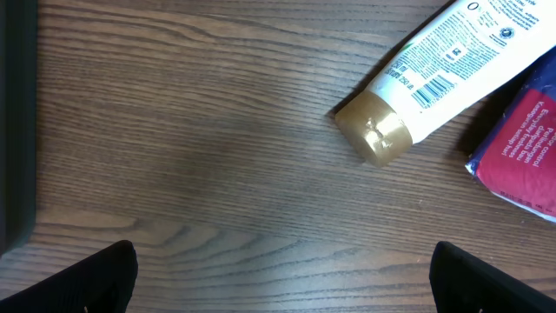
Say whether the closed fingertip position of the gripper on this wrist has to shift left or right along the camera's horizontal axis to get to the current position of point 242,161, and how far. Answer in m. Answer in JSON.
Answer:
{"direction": "left", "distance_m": 0.027}

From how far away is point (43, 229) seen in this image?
0.238 meters

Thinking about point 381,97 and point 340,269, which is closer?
point 381,97

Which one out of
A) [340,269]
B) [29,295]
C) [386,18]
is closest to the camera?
[29,295]

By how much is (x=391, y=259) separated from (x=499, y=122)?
13.0 cm

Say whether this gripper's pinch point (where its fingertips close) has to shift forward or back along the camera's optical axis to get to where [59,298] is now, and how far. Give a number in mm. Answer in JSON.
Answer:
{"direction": "back", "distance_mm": 28}

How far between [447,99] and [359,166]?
7.8cm

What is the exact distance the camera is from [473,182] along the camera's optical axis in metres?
0.221

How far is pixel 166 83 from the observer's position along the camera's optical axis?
21.5 cm

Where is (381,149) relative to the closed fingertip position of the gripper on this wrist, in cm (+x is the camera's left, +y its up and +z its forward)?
(-6.4, 3.8, 7.7)

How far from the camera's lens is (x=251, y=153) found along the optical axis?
222 mm

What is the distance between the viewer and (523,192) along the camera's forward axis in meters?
0.171

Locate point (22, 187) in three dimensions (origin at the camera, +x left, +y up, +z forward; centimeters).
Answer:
(19.3, -2.2, 20.9)

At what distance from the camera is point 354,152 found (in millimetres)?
219

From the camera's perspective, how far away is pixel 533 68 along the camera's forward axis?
0.636 feet

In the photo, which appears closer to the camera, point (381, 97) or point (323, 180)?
point (381, 97)

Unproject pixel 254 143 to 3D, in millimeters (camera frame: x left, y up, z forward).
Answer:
(19, 11, 221)

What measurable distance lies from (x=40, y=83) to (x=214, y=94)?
13.7cm

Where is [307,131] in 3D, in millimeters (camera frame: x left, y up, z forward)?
(-22, 20, 218)

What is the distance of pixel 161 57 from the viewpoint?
0.212 m

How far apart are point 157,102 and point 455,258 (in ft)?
0.696

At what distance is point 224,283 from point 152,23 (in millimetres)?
216

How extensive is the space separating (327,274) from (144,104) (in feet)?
0.661

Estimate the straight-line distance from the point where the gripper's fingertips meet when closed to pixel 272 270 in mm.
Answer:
155

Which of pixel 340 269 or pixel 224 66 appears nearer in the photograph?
pixel 224 66

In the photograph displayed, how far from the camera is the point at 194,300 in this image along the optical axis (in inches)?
9.61

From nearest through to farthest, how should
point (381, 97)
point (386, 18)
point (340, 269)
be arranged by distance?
point (381, 97) → point (386, 18) → point (340, 269)
